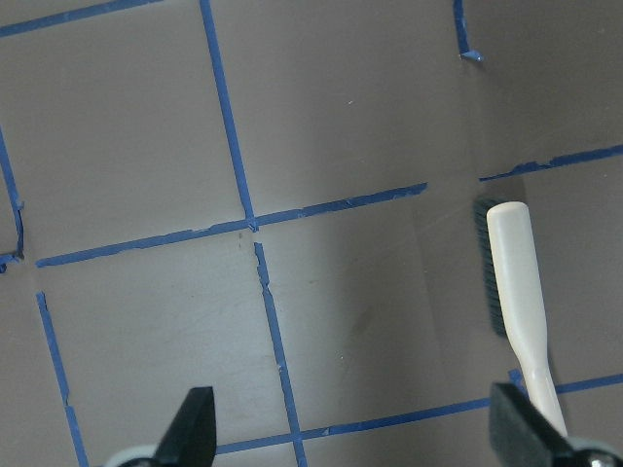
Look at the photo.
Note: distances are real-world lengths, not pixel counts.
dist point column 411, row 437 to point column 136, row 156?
41.6 cm

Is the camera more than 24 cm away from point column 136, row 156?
yes

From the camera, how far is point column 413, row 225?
46.5 cm

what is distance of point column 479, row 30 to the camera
44.3 cm

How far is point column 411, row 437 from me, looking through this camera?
48.9 cm

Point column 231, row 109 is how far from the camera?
45.7 cm

